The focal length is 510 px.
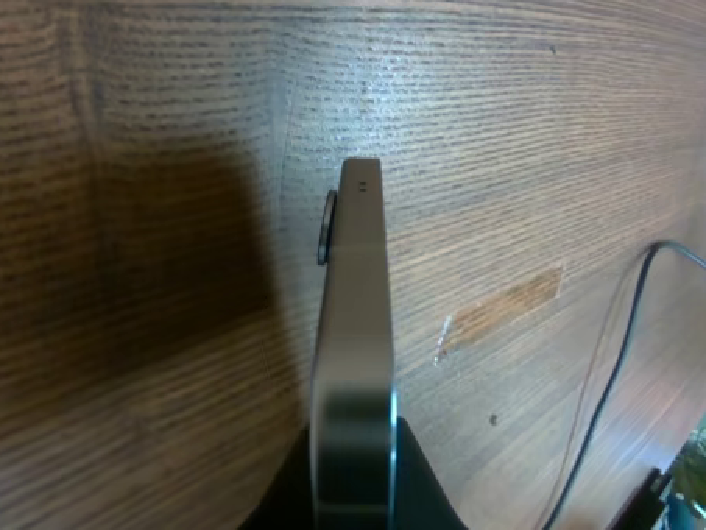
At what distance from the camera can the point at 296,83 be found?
0.107 metres

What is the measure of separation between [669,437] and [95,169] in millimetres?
685

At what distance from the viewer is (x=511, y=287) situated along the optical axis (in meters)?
0.199

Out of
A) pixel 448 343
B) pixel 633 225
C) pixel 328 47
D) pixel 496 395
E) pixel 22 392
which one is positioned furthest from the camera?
pixel 633 225

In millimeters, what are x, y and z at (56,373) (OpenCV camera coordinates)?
(-53, 19, 90)

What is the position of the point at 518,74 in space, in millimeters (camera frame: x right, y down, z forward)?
(53, -62, 161)

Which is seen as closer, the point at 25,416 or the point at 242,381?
the point at 25,416

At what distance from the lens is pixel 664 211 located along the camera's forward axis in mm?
311

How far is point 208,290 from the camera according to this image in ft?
0.351

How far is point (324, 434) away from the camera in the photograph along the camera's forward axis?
64 mm

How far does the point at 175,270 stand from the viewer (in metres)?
0.100

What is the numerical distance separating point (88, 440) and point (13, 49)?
0.230 feet

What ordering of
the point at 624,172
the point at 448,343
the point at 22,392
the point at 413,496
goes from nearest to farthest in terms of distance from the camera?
1. the point at 413,496
2. the point at 22,392
3. the point at 448,343
4. the point at 624,172

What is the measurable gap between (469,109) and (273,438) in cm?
10.9

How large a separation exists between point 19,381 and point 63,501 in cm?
2.9

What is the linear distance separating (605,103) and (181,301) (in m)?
0.193

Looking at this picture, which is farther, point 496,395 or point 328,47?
point 496,395

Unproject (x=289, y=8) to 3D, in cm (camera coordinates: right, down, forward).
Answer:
(-1.3, -5.1, 10.1)

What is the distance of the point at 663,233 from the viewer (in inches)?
12.71

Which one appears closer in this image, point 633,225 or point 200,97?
point 200,97

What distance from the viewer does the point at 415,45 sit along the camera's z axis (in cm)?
12.7

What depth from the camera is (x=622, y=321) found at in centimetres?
31.5

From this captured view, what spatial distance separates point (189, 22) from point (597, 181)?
0.197m
